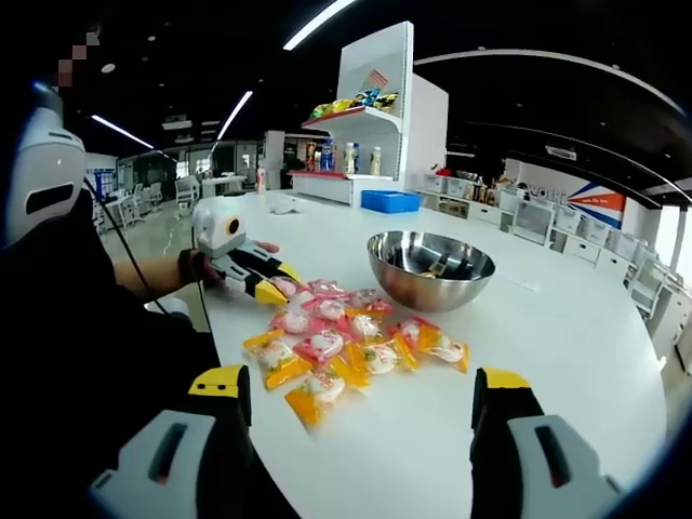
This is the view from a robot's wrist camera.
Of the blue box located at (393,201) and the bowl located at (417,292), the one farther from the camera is the blue box.
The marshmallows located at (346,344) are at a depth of 24.5 centimetres.
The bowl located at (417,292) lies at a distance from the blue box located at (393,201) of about 83.5 centimetres.
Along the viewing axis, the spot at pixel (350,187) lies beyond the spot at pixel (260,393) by 92.2 centimetres.
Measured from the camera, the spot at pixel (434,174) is 276.3 centimetres away.
